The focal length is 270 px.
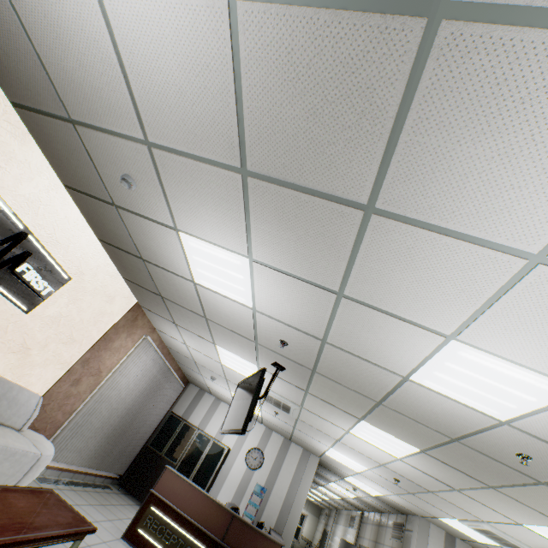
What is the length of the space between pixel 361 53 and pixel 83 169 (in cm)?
329

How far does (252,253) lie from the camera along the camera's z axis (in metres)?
2.87

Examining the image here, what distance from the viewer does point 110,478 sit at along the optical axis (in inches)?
296

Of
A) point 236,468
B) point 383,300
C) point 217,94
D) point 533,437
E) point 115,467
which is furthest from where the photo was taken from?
point 236,468

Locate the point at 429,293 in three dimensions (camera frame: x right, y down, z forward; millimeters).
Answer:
(1220, 151, 2150)

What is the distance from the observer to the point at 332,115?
1.59 meters

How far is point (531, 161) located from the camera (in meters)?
1.32

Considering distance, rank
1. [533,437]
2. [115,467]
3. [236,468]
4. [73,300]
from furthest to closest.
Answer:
[236,468]
[115,467]
[73,300]
[533,437]

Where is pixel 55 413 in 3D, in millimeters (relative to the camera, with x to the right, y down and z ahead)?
(-4051, 2577, 5074)

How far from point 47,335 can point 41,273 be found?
1.14m

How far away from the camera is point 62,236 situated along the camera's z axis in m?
4.05

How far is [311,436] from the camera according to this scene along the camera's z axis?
23.2ft

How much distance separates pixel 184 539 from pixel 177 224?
5.55m

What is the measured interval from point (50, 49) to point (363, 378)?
4.59 metres

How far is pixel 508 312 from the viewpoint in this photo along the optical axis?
1.95 meters

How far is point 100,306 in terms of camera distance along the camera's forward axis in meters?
5.12

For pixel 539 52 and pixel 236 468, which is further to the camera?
pixel 236 468

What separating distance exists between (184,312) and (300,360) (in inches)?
91.3

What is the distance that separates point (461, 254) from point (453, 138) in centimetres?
77

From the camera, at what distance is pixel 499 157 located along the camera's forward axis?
1.37 meters

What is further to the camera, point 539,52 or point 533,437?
point 533,437

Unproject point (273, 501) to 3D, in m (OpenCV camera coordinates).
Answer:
(-0.01, 6.49, 7.82)

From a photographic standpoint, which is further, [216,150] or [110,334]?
[110,334]
